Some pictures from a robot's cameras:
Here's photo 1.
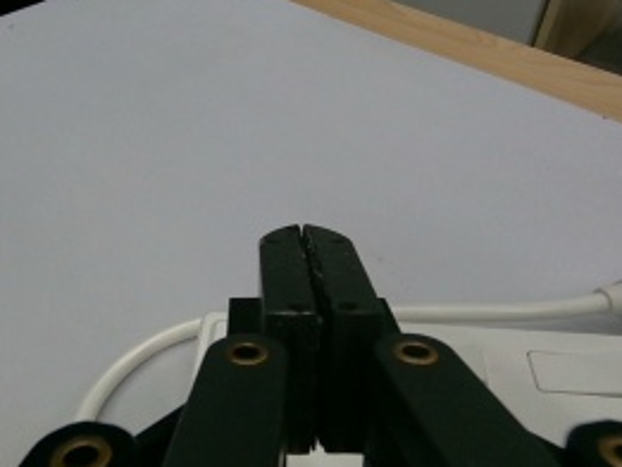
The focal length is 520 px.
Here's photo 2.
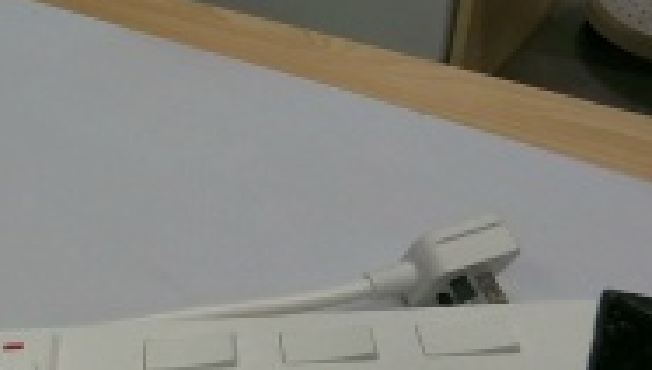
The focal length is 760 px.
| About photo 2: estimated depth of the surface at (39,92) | 42.3 cm |
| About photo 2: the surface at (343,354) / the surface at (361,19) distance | 146.2 cm |
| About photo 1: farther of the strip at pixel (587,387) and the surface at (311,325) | The strip at pixel (587,387) |
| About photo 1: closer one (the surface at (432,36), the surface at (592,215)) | The surface at (592,215) |
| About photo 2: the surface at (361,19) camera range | 164.5 cm |
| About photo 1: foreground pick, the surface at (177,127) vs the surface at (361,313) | The surface at (361,313) |
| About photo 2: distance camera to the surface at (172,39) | 52.3 cm |
